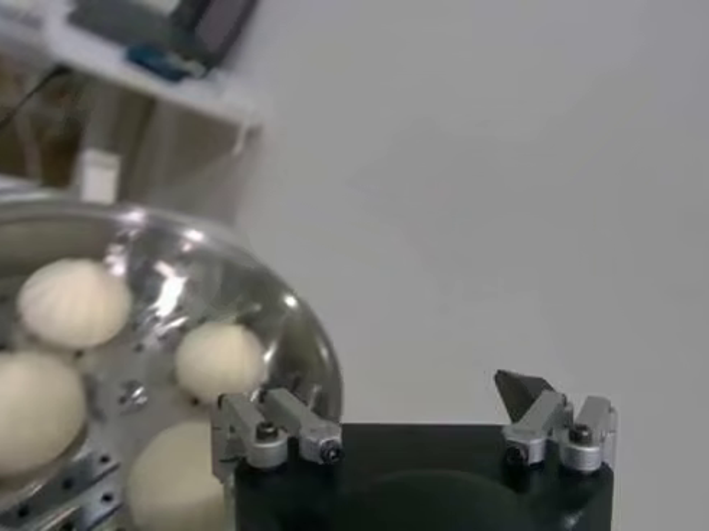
**Who is nearer to the camera, the spot at (254, 82) or the spot at (647, 284)?**
the spot at (647, 284)

**Who is nearer to the camera, the spot at (35, 243) or the spot at (288, 31)?**
the spot at (35, 243)

**Who is nearer to the camera, the spot at (15, 313) or the spot at (549, 173)?**
the spot at (15, 313)

**What's the distance to the steel basket at (135, 375) from the camera position? No need to be exact. Write numbers in words.**
thirty-eight centimetres

**Between the spot at (549, 173) and the spot at (604, 172), how far is it? No need to be exact. Write numbers in words.**
six centimetres

**Where along the depth axis is the spot at (604, 172), counting from the camera? No need to be exact. Write numbers in words.**
forty-one centimetres

